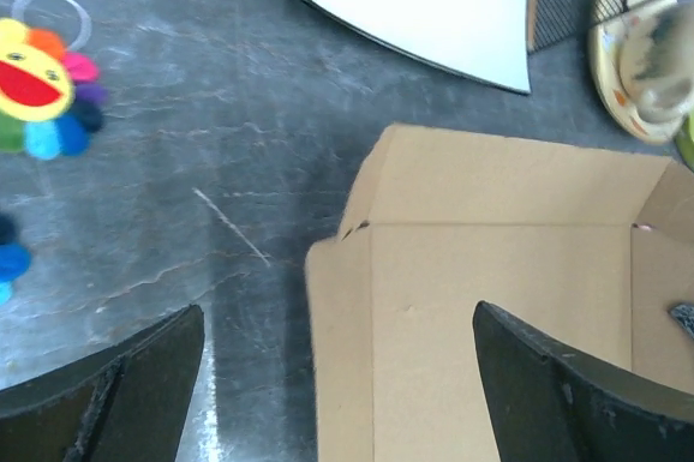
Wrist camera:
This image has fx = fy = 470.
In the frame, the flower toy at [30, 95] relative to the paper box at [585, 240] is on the left.
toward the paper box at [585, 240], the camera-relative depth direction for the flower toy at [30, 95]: farther
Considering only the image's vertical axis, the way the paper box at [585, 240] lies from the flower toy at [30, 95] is down.
